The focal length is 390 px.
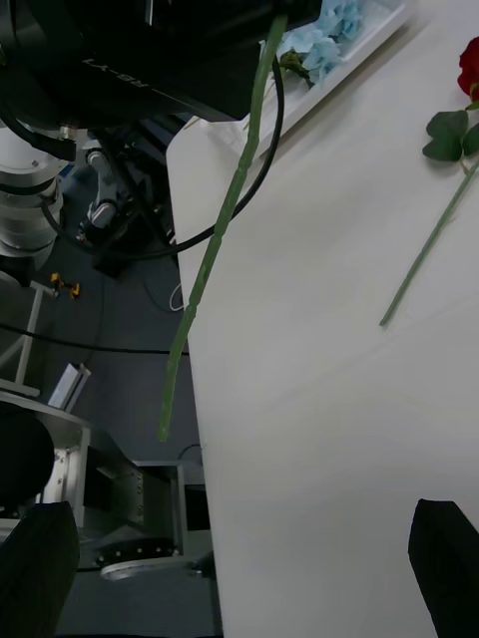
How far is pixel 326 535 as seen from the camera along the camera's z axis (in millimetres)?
375

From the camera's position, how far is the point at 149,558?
65.5 cm

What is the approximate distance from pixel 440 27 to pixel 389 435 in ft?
1.90

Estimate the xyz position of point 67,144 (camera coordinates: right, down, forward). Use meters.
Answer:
(-0.101, -0.107, 0.235)

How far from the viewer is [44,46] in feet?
0.54

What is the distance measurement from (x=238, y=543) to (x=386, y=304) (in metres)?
0.32

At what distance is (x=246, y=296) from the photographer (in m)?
0.60

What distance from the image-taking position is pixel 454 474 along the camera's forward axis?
0.33 m

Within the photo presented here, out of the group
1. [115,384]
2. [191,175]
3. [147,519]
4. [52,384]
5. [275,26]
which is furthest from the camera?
[52,384]

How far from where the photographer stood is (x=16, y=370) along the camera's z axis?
3.04 metres

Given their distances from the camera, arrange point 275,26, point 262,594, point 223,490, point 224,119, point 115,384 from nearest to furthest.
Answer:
point 275,26, point 224,119, point 262,594, point 223,490, point 115,384

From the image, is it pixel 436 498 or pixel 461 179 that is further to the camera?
pixel 461 179

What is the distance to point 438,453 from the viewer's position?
340 mm

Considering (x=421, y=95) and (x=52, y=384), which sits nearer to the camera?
(x=421, y=95)

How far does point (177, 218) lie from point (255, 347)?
1.464ft

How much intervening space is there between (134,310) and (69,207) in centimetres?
247.1

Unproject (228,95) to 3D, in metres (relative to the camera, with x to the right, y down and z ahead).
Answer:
(-0.003, -0.112, 0.194)

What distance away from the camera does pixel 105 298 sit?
9.262 feet

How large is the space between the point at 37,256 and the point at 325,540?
439 mm

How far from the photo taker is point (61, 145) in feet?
0.76

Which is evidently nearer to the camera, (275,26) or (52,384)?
(275,26)

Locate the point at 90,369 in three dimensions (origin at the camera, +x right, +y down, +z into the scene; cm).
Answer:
(-93.5, 31.9, 254.2)

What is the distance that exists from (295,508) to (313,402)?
0.11 m
